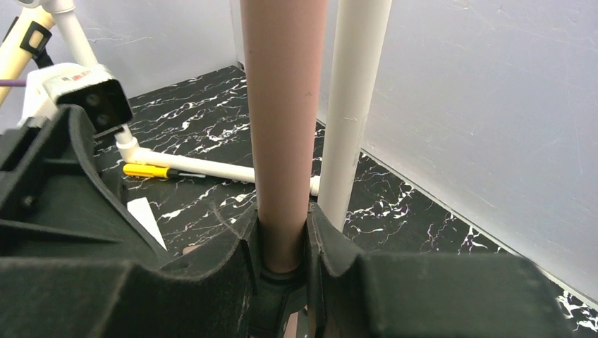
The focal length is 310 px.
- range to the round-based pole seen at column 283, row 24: 65 millimeters
